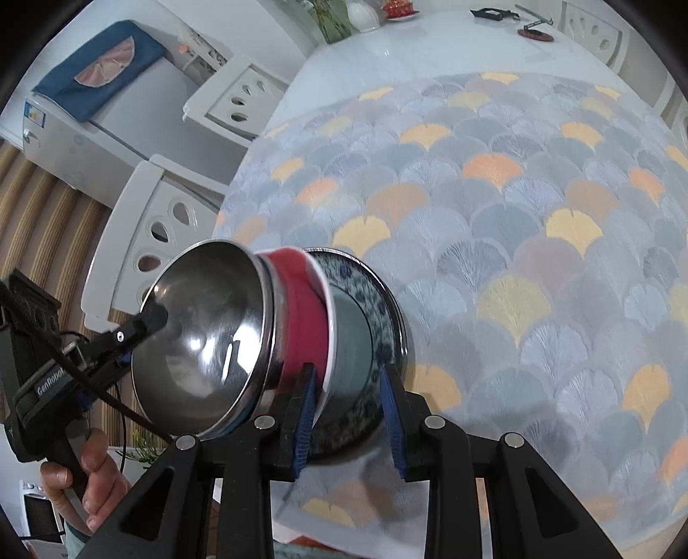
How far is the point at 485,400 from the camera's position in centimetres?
15.2

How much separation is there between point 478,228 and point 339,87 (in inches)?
16.65

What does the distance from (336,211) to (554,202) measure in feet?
0.700

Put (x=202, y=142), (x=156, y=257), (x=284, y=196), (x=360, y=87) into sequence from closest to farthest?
(x=284, y=196)
(x=360, y=87)
(x=156, y=257)
(x=202, y=142)

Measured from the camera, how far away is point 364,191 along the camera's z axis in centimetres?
25.3

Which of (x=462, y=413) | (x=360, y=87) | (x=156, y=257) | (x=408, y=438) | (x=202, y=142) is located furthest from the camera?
(x=202, y=142)

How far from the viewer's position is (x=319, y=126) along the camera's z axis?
0.336 metres

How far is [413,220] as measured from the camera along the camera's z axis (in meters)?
0.218

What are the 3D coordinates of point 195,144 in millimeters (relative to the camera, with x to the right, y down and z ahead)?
(-631, -671, 824)

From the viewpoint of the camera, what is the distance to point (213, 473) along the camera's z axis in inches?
2.47

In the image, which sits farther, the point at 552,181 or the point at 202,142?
the point at 202,142

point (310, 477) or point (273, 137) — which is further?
point (273, 137)

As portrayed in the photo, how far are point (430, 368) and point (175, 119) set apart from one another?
1219mm

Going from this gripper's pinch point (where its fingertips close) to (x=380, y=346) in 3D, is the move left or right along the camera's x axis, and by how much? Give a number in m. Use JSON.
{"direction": "right", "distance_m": 0.023}

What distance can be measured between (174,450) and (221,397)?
7.5 centimetres

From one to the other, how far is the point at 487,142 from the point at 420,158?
76 mm

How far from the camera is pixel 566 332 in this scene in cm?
13.7

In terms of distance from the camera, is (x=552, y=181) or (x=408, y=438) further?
(x=552, y=181)

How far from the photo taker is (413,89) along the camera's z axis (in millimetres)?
275

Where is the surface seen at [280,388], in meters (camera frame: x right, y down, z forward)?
(-0.031, 0.039, 0.117)

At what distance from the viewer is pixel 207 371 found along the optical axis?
14.1 centimetres

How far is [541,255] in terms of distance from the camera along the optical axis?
0.159 m

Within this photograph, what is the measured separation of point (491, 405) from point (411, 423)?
0.108 metres

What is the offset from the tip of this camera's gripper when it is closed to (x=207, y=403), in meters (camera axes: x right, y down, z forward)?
(-0.080, 0.020, 0.001)

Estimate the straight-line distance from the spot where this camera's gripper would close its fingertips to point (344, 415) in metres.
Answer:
0.066

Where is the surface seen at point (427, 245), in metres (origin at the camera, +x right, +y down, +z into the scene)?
(0.067, -0.049, 0.206)

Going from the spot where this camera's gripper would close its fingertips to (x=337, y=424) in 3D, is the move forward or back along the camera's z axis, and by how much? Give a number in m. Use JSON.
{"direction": "forward", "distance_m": 0.049}
